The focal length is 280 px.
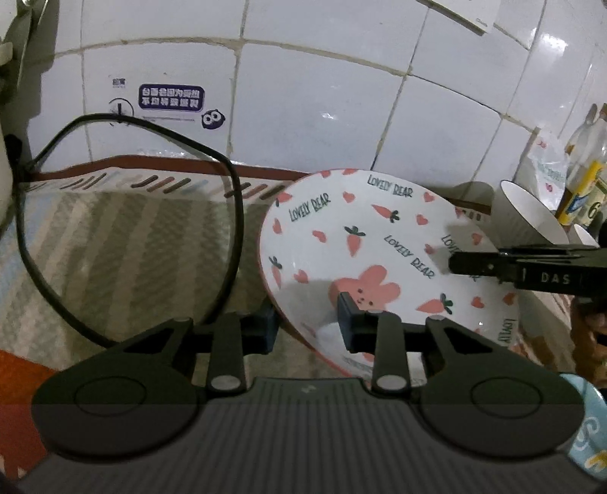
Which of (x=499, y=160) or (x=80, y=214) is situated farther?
(x=499, y=160)

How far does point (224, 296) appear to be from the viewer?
16.3 cm

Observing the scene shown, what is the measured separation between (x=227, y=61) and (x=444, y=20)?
19.9cm

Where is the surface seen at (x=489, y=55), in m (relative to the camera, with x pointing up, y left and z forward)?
(0.186, -0.192, 0.203)

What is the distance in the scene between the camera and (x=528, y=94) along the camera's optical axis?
234 mm

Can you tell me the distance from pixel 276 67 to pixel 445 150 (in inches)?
8.11

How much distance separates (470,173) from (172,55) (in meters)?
0.353

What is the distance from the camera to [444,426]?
0.042 m

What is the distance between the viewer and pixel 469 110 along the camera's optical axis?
25.1cm

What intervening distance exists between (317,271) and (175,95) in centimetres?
18.9

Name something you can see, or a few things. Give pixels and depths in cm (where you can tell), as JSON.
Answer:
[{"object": "bag", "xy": [546, 167]}, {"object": "light blue plate", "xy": [588, 436]}, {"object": "striped mat", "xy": [114, 243], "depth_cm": 16.7}, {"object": "white deep plate", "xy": [379, 243], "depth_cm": 22.1}, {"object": "black cable", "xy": [238, 212]}]

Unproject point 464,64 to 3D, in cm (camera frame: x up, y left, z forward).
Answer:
(17.0, -15.8, 21.2)

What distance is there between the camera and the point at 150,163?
9.03 inches

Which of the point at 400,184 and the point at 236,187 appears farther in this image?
the point at 400,184

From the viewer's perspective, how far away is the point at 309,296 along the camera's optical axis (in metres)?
0.171

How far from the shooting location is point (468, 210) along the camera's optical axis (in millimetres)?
314

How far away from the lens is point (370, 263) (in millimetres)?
203

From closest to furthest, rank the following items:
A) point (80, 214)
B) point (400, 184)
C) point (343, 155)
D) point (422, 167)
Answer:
point (80, 214) → point (400, 184) → point (343, 155) → point (422, 167)
